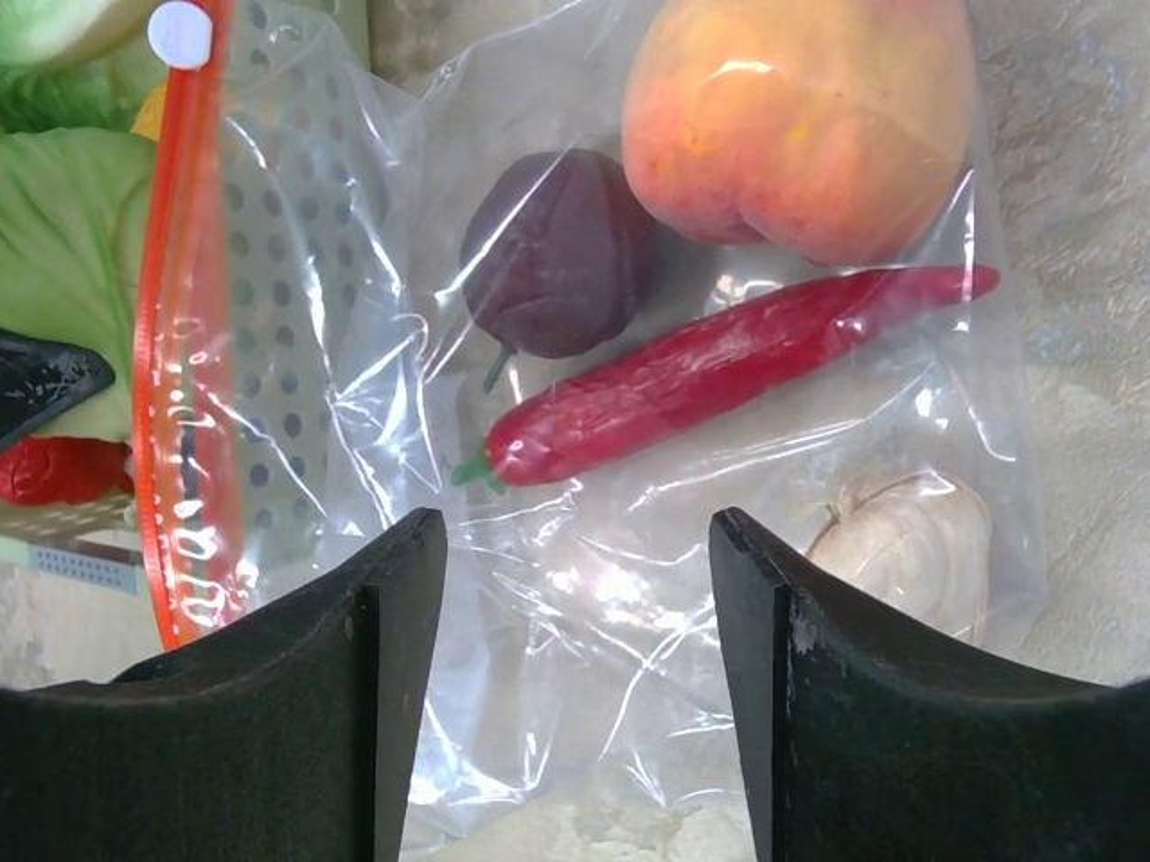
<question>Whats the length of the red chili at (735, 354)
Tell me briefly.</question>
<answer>I'd put the red chili at (735, 354) at 16.3cm.</answer>
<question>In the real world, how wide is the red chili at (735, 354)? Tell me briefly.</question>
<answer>My estimate is 2.6cm.</answer>
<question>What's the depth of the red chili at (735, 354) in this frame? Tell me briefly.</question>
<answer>Maybe 21.2cm.</answer>
